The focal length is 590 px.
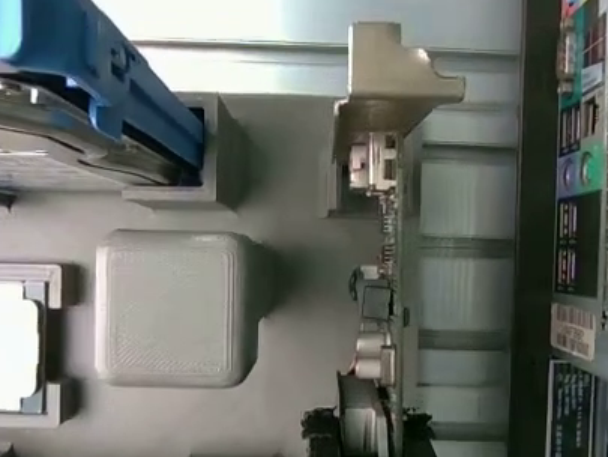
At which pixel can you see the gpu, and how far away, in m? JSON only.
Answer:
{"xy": [377, 299], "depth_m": 0.153}

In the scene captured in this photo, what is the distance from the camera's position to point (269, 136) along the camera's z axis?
24.8 cm

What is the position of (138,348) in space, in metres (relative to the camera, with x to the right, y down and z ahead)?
(-0.029, 0.021, 0.106)

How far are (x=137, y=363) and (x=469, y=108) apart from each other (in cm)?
18.8

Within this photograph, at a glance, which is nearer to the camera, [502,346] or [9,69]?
[9,69]

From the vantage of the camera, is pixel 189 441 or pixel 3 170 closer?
pixel 3 170

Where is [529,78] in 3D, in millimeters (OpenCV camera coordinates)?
(89, -59, 231)

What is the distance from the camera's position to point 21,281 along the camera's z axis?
0.238 metres

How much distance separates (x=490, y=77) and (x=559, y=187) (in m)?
0.056

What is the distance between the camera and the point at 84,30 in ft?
0.341

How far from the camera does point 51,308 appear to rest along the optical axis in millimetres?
242

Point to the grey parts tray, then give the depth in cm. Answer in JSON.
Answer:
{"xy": [291, 193], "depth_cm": 24.6}

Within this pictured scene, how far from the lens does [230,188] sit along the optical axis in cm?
22.8

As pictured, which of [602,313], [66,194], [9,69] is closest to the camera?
[9,69]

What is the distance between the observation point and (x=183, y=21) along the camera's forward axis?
256mm

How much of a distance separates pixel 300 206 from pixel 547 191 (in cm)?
9.8

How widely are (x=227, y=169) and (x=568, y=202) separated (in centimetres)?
12.7

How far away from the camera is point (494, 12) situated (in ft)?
0.812

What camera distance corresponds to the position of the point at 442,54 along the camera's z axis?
249 millimetres
